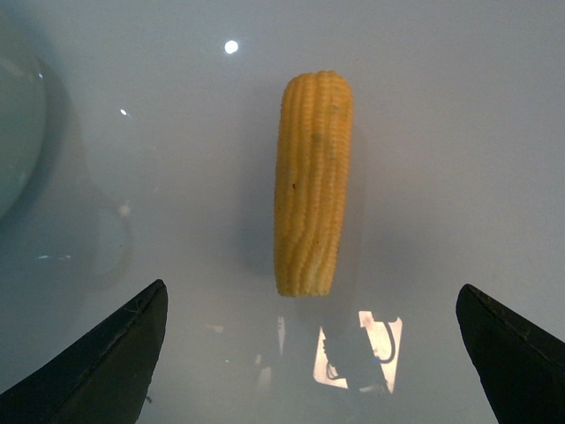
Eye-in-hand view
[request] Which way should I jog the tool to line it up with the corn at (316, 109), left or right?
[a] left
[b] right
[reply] b
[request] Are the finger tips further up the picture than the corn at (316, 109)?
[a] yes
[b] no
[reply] b
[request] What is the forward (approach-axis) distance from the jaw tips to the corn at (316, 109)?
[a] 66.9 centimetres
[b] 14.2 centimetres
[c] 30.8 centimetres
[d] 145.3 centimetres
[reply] b
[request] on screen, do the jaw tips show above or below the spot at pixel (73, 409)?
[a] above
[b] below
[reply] a
